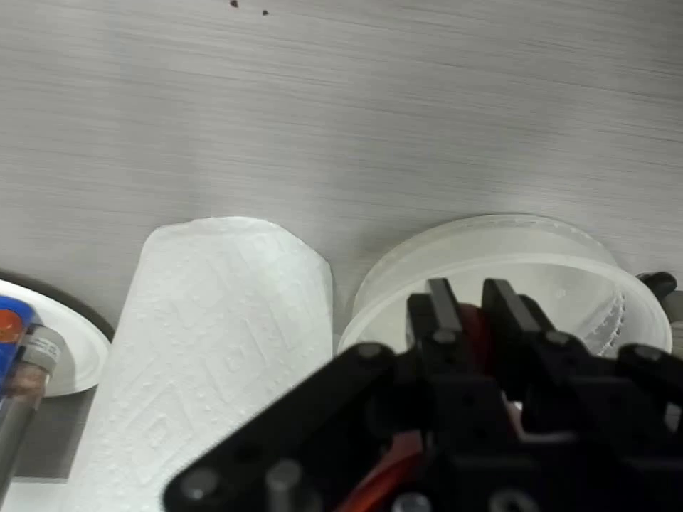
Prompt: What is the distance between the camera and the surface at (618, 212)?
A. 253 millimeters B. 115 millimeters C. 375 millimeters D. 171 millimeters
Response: C

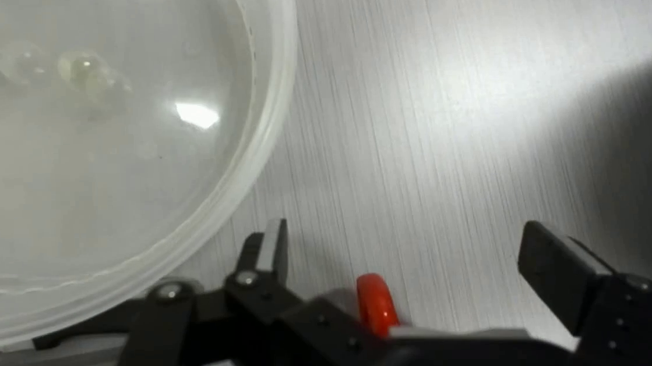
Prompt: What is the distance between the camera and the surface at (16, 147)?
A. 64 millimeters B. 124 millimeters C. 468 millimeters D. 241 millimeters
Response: D

